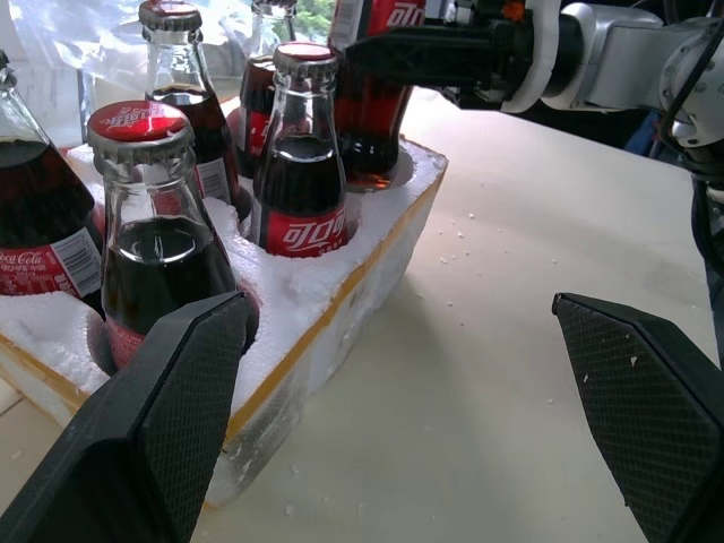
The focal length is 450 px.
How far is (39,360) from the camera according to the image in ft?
0.505

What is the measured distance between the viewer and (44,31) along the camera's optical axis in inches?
16.87

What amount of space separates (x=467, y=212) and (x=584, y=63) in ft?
0.647

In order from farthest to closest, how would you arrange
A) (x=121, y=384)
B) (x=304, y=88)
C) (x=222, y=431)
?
(x=304, y=88) > (x=222, y=431) > (x=121, y=384)

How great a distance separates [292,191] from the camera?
20.8cm

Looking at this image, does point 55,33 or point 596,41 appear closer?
point 596,41

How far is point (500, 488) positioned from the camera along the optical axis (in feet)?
0.784

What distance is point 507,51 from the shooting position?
22.9cm

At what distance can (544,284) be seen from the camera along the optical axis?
374 millimetres

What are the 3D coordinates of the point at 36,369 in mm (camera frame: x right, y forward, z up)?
(-117, 159, -35)

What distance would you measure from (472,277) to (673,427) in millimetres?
306

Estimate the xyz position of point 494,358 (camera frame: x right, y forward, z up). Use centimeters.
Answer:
(9.1, 30.5, -5.8)

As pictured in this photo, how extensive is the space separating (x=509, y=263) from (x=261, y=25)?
26.5cm

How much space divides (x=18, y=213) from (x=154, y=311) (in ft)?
0.241

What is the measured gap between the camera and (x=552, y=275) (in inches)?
15.18

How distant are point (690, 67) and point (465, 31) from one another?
0.424 feet

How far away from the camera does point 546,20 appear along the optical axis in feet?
0.750

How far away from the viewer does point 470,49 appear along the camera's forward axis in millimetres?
224

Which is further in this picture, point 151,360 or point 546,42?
point 546,42

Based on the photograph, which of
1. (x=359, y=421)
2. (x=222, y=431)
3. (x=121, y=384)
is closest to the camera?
(x=121, y=384)

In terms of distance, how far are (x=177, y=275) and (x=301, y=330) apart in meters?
0.056

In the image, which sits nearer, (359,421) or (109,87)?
(359,421)

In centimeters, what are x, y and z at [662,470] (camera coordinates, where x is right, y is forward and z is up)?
(4.5, 6.6, -3.0)
